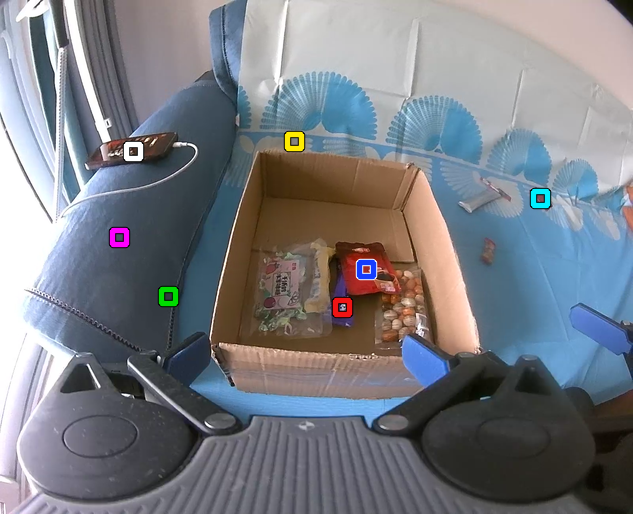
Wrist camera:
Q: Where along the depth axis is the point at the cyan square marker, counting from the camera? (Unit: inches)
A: 26.1in.
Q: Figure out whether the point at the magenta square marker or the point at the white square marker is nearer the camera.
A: The point at the magenta square marker.
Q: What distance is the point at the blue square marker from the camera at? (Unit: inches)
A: 16.7in.
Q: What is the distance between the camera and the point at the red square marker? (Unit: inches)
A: 15.2in.
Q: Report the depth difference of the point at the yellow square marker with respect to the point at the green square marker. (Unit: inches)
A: 10.7in.
